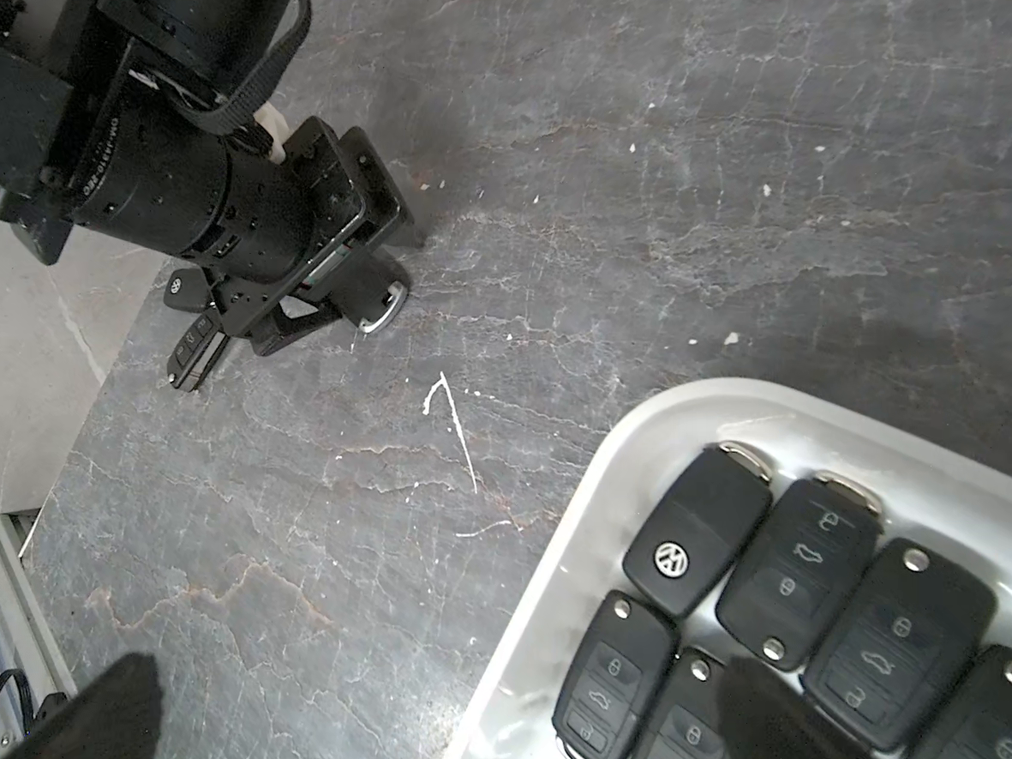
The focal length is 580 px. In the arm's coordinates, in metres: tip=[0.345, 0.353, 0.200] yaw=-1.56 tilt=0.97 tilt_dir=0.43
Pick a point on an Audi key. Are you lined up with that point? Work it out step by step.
Audi key: pixel (897, 648)
Where the gripper would land if lowered straight down: (663, 636)
Error right in the picture ≈ 0.075 m
Error up in the picture ≈ -0.001 m
Picture right, in the arm's axes = (cos(yaw), sin(yaw)) = (cos(-1.56), sin(-1.56)) = (0.011, -1.000)
Picture up, in the arm's axes = (-sin(yaw), cos(yaw)) = (1.000, 0.011)
Move = error right × picture right + error up × picture up = 0.075 × (0.011, -1.000) + (-0.001) × (1.000, 0.011) = (0.000, -0.075) m
Target = tip + move = (0.345, 0.353) + (0.000, -0.075) = (0.345, 0.278) m
Length of the move = √(0.000² + (-0.075)²) = 0.075 m
Lined up (within 0.02 m)? 0.075 ≥ 0.02, so no
